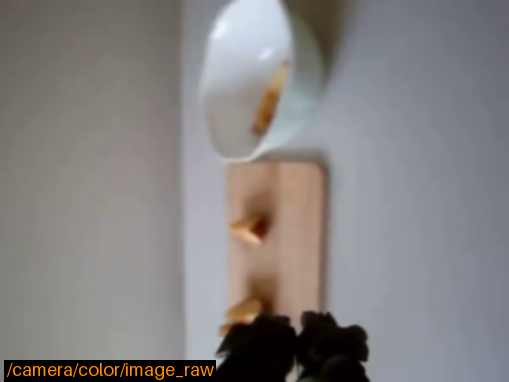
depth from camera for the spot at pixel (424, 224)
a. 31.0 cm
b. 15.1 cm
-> b. 15.1 cm
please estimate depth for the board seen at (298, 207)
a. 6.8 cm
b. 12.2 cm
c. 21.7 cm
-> c. 21.7 cm
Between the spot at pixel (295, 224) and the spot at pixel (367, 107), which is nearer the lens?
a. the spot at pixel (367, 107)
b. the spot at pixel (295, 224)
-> a. the spot at pixel (367, 107)
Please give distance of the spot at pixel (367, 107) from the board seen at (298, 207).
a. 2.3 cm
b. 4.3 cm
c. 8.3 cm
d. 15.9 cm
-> c. 8.3 cm
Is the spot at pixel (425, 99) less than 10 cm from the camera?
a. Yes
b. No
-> b. No
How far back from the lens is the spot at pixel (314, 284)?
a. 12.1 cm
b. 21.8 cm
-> b. 21.8 cm
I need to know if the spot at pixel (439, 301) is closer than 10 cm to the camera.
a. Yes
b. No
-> b. No
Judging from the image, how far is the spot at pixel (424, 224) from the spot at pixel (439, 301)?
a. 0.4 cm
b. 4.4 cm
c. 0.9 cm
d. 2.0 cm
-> b. 4.4 cm
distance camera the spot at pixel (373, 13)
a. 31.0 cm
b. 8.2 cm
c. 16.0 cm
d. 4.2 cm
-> c. 16.0 cm
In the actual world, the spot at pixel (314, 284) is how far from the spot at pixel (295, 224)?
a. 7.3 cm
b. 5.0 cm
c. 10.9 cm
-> b. 5.0 cm
